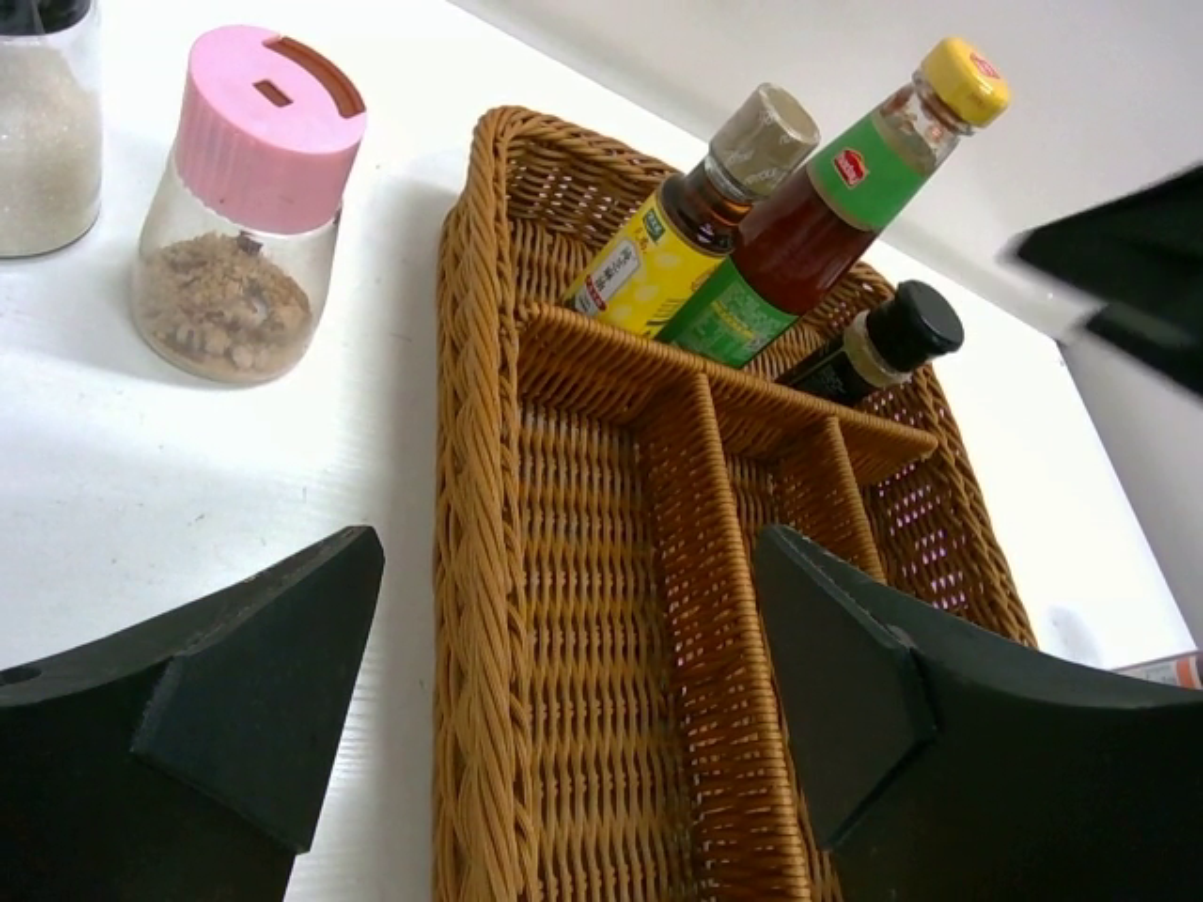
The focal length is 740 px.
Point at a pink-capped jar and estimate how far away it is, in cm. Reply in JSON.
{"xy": [239, 233], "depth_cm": 21.1}
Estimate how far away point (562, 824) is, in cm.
24.8
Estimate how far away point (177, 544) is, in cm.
23.2
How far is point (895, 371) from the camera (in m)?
0.354
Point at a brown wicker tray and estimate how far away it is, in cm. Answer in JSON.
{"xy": [611, 762], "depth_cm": 26.8}
